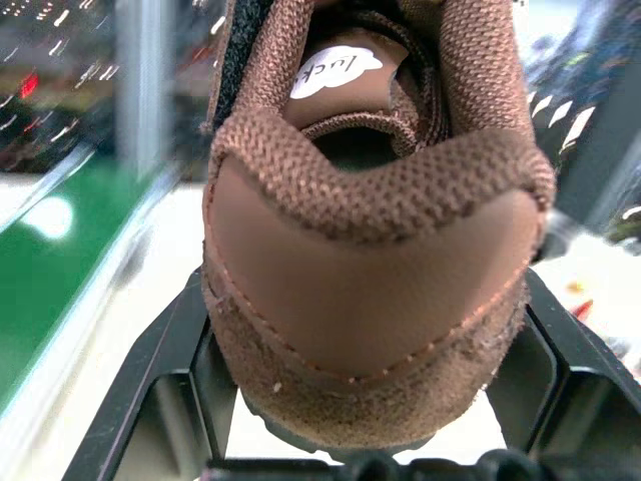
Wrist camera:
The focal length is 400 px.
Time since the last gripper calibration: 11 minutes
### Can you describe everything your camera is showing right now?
A brown shoe fills the middle of my view, seen from its heel, with dark gripper parts on either side of it. Behind it are a bright white surface and a green area on the left. The background at the top is blurry, with dark areas and streaks of light.

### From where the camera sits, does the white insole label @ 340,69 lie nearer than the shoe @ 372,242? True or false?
false

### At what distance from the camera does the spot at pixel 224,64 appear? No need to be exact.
It's about 0.08 m away.

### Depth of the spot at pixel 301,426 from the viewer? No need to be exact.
The camera is 0.06 m from the spot at pixel 301,426.

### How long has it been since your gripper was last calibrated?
11 minutes.

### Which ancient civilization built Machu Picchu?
Machu Picchu was built by the Inca civilization.

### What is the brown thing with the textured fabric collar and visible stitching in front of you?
It is a shoe, seen from the heel end.

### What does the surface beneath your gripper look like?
It is a bright white surface.

